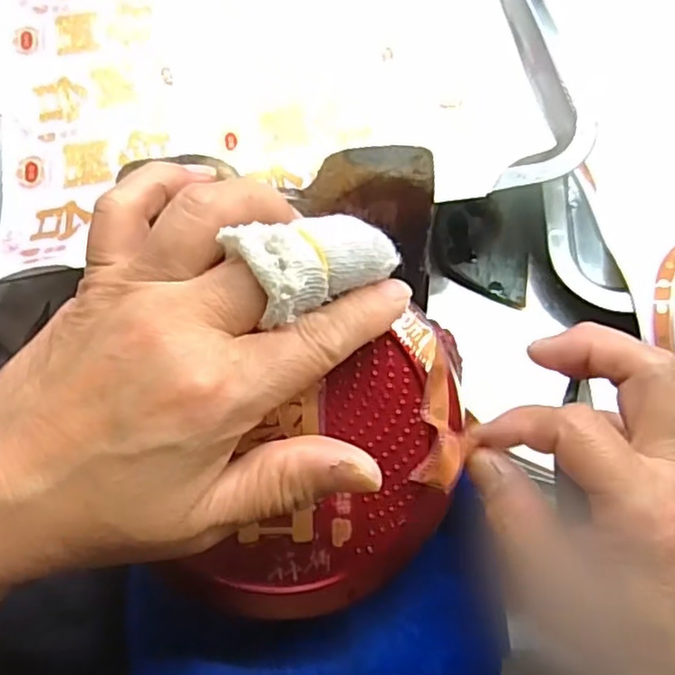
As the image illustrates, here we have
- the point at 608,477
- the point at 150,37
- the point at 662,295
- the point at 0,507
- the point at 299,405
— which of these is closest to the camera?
the point at 0,507

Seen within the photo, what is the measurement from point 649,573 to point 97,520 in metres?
0.168

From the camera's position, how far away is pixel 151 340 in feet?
0.589

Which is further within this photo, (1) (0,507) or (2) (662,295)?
(2) (662,295)

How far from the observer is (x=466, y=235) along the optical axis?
381 millimetres

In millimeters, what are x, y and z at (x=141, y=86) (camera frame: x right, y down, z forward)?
(-112, -144, 373)

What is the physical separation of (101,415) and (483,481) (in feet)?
0.453

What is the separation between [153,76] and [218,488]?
0.277 meters

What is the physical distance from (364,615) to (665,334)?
21.5 centimetres

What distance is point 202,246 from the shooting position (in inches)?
7.65

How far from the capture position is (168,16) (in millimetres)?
390

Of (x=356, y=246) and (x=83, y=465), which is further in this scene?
(x=356, y=246)

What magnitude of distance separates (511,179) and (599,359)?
0.405 feet

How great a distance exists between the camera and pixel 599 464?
210mm

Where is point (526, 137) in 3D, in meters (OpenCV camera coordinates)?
(0.100, -0.106, 0.345)

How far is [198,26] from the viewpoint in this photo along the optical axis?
0.389 meters

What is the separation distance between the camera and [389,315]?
0.220 meters

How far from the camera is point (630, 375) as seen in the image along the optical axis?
0.229 metres

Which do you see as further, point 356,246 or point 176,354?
point 356,246

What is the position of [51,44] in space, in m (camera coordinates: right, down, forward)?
(-0.167, -0.171, 0.380)

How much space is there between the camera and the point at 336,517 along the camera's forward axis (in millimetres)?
234

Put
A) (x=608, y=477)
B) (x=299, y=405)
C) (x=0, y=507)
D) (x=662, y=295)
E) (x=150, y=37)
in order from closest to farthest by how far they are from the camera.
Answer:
(x=0, y=507)
(x=608, y=477)
(x=299, y=405)
(x=662, y=295)
(x=150, y=37)
